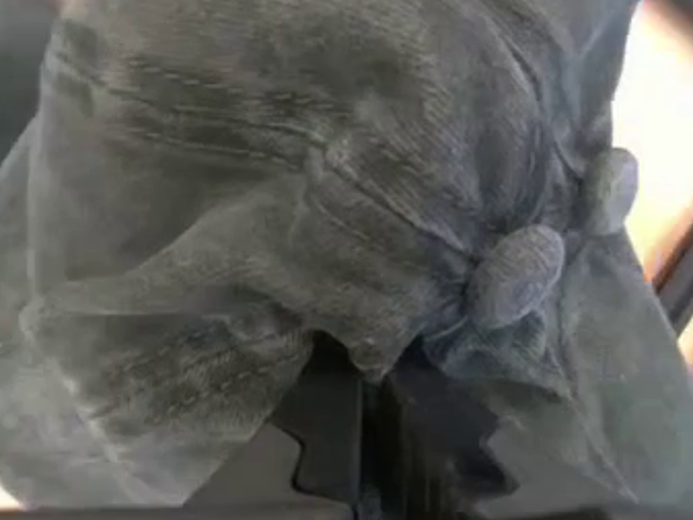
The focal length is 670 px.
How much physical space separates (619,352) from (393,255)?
0.182 ft

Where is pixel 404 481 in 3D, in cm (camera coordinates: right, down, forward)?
(0.7, 2.5, 7.7)

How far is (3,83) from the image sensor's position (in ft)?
0.948

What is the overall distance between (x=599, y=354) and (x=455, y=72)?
0.058 meters

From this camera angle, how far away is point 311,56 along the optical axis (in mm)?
97

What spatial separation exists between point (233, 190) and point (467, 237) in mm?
37

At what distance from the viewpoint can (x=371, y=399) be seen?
0.086 meters

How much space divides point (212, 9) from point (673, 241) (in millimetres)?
356

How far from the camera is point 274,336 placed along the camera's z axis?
9.6cm

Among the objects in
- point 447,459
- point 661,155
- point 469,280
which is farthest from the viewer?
point 661,155

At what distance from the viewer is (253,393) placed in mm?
98

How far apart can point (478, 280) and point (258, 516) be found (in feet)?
0.211

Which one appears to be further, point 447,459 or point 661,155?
point 661,155

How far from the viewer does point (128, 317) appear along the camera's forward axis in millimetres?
103

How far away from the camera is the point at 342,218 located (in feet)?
0.305

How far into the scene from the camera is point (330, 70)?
9.8 centimetres

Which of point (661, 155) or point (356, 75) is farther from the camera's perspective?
point (661, 155)

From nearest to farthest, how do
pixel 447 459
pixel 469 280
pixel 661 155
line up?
1. pixel 447 459
2. pixel 469 280
3. pixel 661 155

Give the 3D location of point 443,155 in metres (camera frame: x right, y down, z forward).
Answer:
(0.013, -0.015, 0.095)

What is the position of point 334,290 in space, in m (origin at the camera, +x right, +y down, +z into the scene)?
(-0.002, 0.004, 0.092)

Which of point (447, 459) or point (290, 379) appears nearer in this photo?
point (447, 459)

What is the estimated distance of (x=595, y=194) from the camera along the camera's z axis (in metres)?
0.113

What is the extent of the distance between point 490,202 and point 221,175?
0.136 feet
